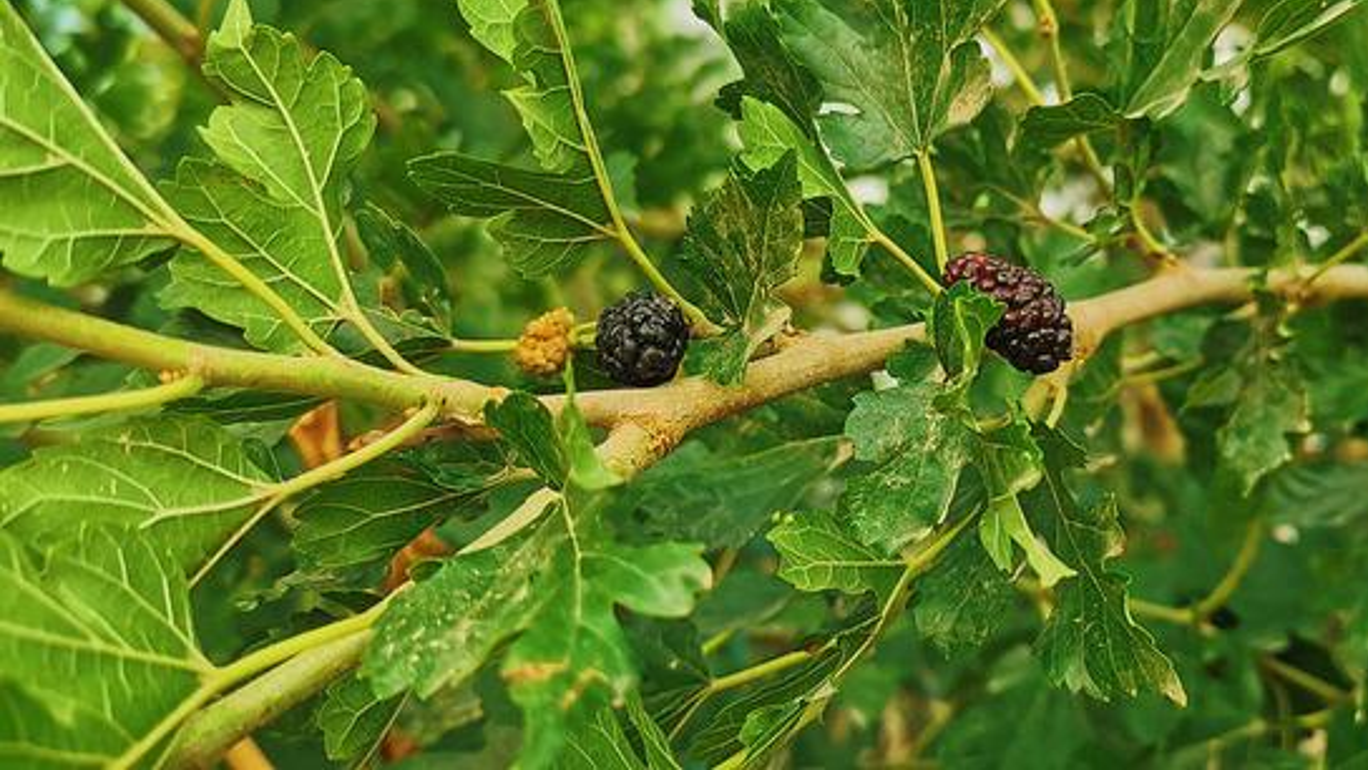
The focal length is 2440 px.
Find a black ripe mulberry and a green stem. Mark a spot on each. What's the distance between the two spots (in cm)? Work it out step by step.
Black ripe mulberry: at (1024, 310), depth: about 38.5 cm
Green stem: at (292, 647), depth: about 32.0 cm
Offset across the image: about 11.1 cm
Depth offset = 38.5 - 32.0 = 6.5 cm
Straight-line distance = sqrt(offset across the image^2 + depth offset^2) = sqrt(11.1^2 + 6.5^2) = 12.9 cm
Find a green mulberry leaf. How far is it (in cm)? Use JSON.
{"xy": [272, 184], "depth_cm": 35.4}
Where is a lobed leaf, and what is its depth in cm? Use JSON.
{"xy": [745, 257], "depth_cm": 36.4}
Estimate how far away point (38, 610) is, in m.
0.303
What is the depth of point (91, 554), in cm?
31.5
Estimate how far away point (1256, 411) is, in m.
0.468
